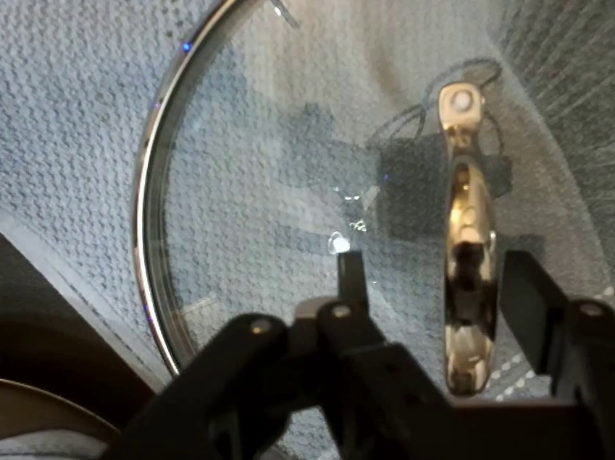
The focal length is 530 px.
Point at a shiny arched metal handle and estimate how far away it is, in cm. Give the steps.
Pixel: (469, 234)
Endpoints: (446, 239), (495, 238)
Size in the image = √((495 - 446)² + (239 - 238)²) = 49 px
Real size ≈ 1.4 cm
Distance = focal length · real size / size in the image = 530 · 1.4 / 49 = 15.1 cm
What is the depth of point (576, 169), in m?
0.205
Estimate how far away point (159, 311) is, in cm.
22.7
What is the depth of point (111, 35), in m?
0.206
